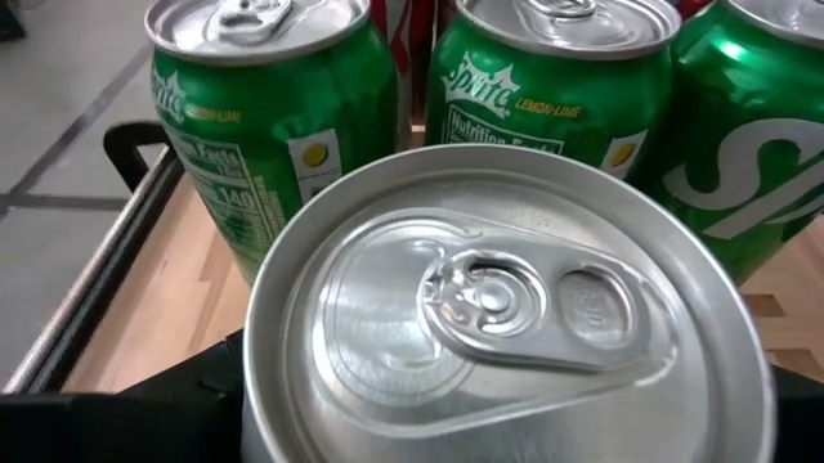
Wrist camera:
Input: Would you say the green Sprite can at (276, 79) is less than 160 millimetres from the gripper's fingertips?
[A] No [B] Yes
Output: B
